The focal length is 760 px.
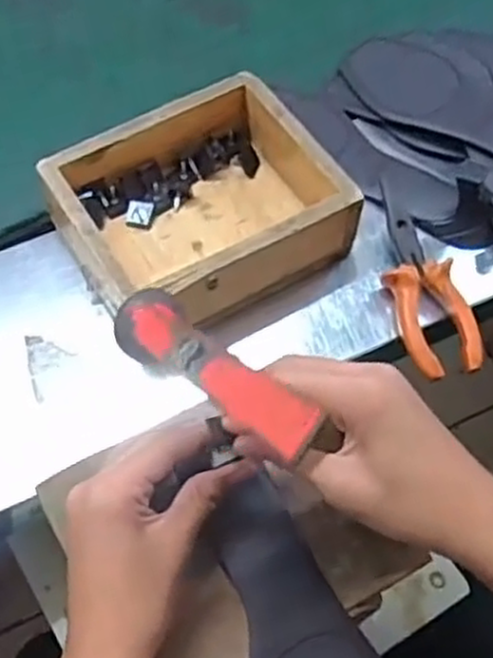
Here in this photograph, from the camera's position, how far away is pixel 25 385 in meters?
0.511

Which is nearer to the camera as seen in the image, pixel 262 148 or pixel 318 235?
pixel 318 235

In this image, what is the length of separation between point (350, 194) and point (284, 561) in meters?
0.251

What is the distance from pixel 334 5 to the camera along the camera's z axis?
0.725m

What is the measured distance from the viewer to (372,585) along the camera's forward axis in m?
0.419

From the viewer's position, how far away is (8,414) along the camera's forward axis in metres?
0.499

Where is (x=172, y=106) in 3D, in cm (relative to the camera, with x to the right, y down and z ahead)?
(-5.6, -16.4, 57.2)

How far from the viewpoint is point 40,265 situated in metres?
0.561

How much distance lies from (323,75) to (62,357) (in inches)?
13.51

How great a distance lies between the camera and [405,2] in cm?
71.1

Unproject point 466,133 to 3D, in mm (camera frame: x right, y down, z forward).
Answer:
(169, -149, 612)

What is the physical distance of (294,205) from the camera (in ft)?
1.910

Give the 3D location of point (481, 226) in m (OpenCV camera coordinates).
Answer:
(0.171, -0.073, 0.576)

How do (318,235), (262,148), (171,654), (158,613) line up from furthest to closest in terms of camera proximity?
(262,148), (318,235), (171,654), (158,613)

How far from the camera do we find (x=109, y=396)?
1.656ft

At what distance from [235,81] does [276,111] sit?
0.144 feet

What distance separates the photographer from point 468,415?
1.377 meters

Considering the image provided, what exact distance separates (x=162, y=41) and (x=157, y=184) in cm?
22.9

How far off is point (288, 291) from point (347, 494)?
0.757 ft

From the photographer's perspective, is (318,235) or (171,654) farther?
(318,235)

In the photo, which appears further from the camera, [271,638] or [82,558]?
[271,638]

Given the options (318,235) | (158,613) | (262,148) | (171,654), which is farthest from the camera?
(262,148)

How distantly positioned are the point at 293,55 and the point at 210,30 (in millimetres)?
89
